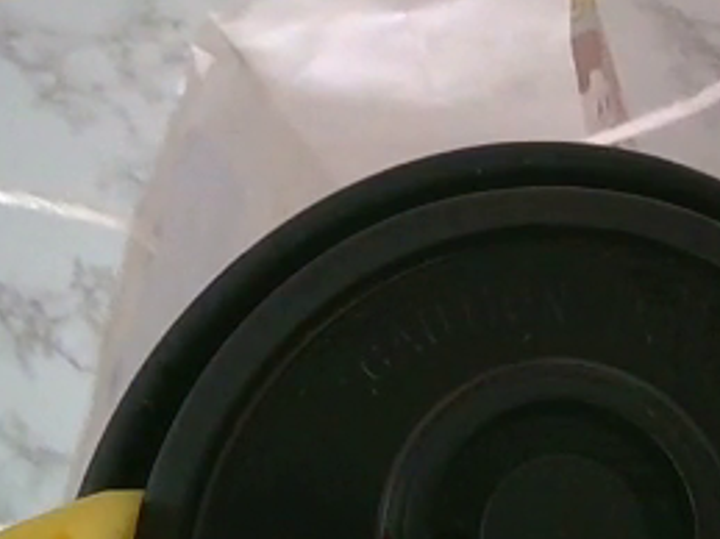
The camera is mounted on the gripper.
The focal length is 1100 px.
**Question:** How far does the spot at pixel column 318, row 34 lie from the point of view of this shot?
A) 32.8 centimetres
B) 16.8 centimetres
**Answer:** A

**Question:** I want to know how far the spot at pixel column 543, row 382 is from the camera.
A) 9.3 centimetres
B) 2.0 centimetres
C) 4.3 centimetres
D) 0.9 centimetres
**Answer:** A

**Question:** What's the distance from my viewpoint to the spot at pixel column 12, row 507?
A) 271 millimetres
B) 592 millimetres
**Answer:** B

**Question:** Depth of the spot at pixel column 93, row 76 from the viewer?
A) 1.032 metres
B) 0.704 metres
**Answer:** B

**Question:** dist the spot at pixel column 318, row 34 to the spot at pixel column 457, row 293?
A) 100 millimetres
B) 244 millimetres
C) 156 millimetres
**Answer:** B

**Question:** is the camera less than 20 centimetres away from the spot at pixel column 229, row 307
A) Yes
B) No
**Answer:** A

